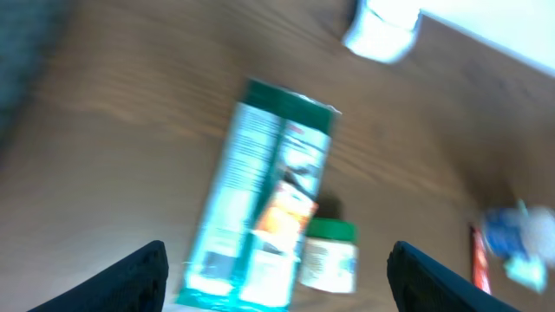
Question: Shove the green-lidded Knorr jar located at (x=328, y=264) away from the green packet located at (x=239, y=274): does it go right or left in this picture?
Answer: right

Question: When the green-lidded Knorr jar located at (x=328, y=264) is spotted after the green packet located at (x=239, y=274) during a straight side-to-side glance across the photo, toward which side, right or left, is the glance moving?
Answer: right

